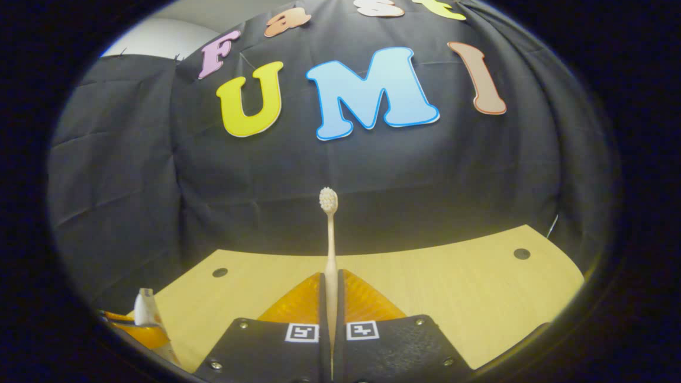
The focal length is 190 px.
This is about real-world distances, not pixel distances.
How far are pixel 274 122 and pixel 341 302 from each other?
0.628 meters

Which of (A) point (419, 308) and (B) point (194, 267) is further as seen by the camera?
(B) point (194, 267)

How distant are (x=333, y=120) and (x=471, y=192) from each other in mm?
468

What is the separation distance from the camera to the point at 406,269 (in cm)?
39.0

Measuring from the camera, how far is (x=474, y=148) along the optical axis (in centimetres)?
42.1

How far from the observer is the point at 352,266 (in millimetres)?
447

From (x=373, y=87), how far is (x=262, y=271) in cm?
66.3

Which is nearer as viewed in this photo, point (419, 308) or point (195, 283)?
point (419, 308)

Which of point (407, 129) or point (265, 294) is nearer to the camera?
point (265, 294)

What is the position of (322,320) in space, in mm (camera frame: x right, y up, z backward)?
(-8, -74, -75)

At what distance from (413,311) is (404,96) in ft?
1.864

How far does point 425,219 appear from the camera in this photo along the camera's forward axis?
1.666 feet

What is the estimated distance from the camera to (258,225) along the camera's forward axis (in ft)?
2.239

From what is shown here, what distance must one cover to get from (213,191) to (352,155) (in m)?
0.619

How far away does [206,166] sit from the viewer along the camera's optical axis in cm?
67.5

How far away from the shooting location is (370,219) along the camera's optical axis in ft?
1.814

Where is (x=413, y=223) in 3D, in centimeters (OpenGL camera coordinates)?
(21.4, -10.5, -52.0)

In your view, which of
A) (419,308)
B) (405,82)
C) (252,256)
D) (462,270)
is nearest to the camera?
(419,308)

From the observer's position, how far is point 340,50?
459mm

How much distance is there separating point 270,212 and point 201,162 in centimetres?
43.5

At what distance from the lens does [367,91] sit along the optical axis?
0.472 meters

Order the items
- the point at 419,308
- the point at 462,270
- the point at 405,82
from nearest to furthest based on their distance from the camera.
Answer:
the point at 419,308 → the point at 462,270 → the point at 405,82

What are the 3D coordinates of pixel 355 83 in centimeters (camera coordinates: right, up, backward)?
(5.0, 36.0, -47.6)
